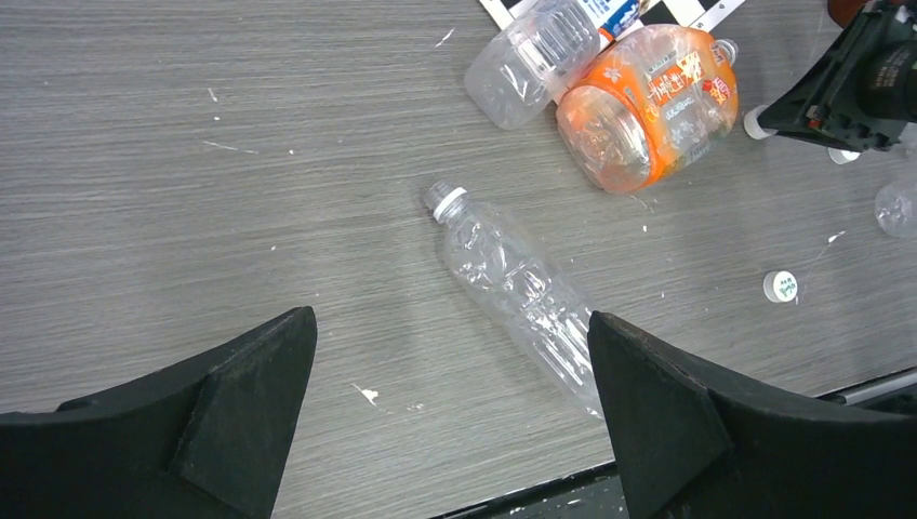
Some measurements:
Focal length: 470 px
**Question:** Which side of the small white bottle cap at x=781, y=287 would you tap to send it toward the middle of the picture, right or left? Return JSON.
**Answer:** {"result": "right"}

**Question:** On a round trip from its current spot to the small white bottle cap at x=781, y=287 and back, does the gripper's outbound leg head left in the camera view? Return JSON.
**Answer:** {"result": "no"}

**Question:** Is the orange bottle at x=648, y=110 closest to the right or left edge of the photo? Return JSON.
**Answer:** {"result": "right"}

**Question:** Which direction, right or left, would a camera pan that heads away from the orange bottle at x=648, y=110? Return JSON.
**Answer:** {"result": "left"}

